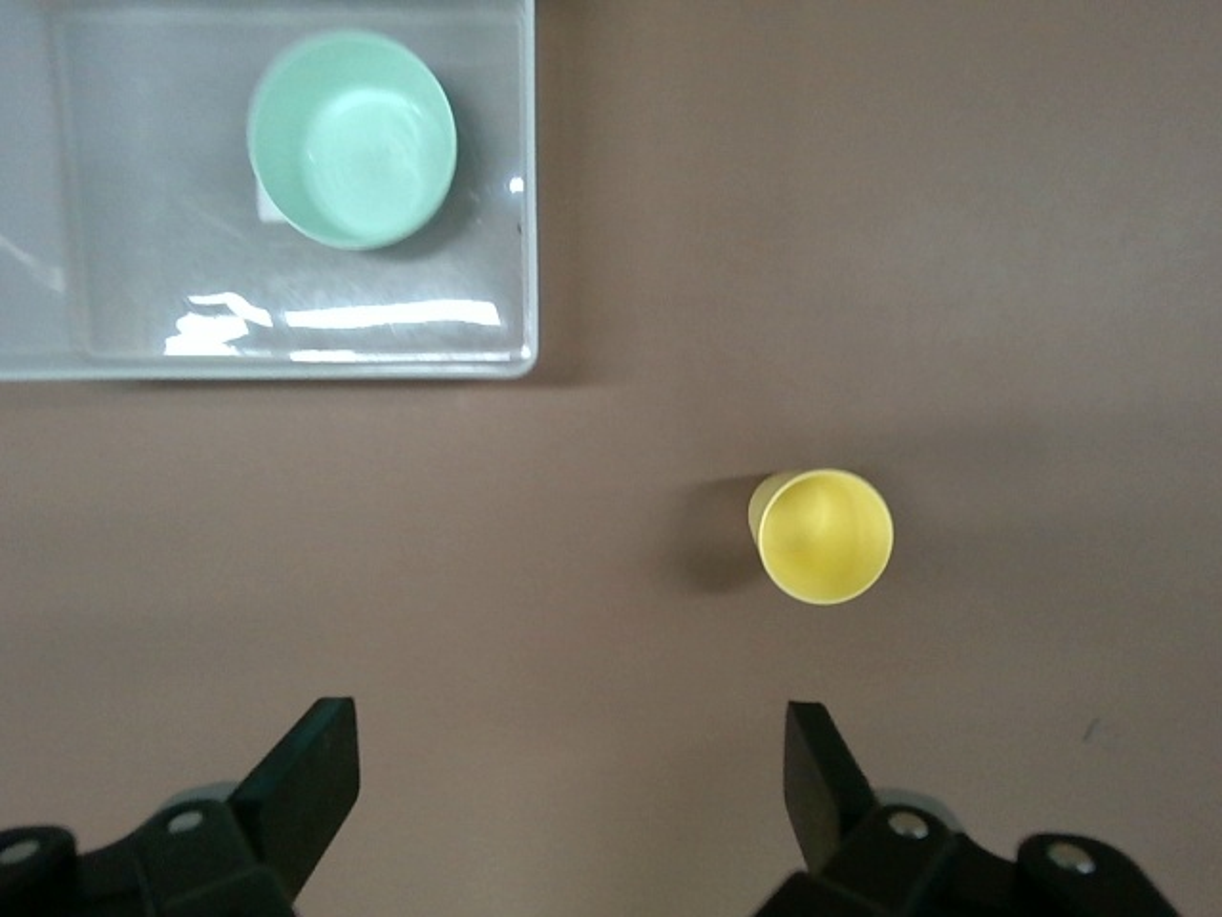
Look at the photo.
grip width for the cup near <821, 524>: 8.2cm.
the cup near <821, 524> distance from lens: 48.0cm.
